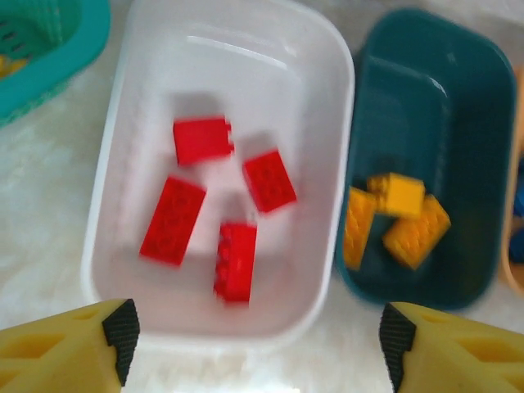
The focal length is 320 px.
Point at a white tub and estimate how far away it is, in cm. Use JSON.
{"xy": [246, 65], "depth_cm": 28.0}
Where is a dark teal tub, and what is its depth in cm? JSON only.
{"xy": [442, 106], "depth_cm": 34.1}
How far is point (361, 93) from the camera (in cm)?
24.3
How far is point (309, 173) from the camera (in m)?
0.27
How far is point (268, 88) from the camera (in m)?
0.28
